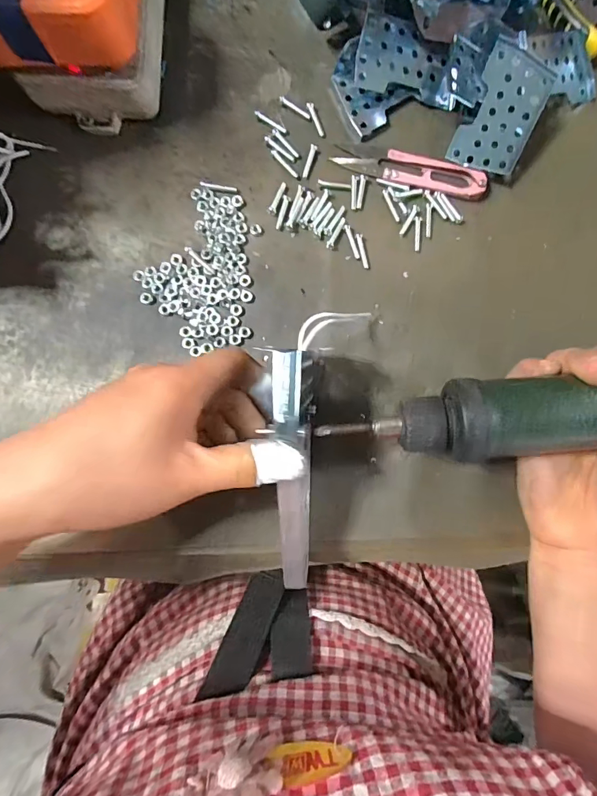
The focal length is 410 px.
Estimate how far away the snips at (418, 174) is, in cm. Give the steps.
Edge pixels: (332, 156), (487, 192)
Real size ≈ 10.7 cm
Size in the image = sqrt((487 - 332)^2 + (192 - 156)^2) = 159 px
Distance = focal length * real size / size in the image = 410 * 10.7 / 159 = 27.6 cm
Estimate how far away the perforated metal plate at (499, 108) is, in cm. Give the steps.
Edge pixels: (525, 50), (472, 168)
Real size ≈ 8.4 cm
Size in the image = sqrt((525 - 472)^2 + (168 - 50)^2) = 129 px
Distance = focal length * real size / size in the image = 410 * 8.4 / 129 = 26.7 cm
